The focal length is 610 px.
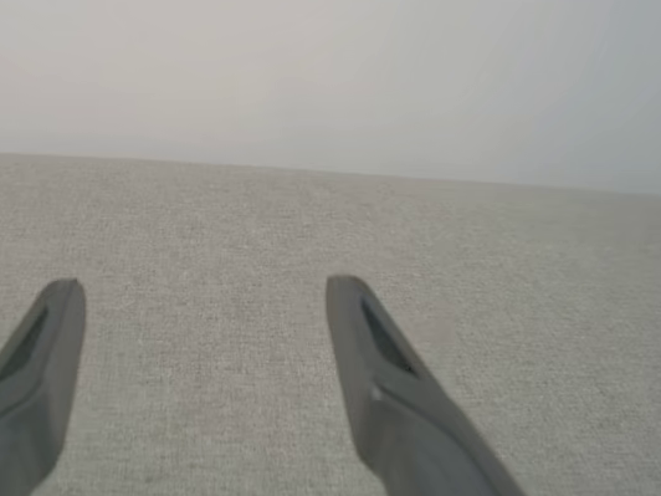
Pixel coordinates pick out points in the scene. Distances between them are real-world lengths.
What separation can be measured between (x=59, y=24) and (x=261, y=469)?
1.620 ft

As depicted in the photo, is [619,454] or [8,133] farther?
[8,133]

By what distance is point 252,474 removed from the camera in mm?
241

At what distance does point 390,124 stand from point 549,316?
374 mm

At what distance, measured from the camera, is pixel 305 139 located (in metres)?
0.670

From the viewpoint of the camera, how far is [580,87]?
2.322 ft

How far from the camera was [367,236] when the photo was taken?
0.395 metres

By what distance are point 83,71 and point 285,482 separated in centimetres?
49.2

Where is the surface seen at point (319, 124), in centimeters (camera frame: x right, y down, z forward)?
(-1.3, -13.6, 66.4)

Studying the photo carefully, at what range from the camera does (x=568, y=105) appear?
0.715 metres

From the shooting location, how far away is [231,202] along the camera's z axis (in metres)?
0.413

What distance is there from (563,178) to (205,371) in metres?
0.605

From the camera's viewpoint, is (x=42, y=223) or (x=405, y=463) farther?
(x=42, y=223)

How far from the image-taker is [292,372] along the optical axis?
284mm

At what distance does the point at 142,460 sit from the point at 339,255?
0.576ft

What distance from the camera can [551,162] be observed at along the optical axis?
2.469ft

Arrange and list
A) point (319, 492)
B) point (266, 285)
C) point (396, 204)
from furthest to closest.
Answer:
1. point (396, 204)
2. point (266, 285)
3. point (319, 492)

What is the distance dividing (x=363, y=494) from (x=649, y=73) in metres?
0.644

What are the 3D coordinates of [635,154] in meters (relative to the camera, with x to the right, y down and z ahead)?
(0.349, -0.112, 0.772)

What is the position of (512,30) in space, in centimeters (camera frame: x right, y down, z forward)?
(18.5, -22.7, 65.3)

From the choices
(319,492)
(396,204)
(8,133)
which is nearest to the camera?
(319,492)

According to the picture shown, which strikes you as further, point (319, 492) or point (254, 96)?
point (254, 96)

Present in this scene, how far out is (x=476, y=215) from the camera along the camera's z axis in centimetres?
44.6
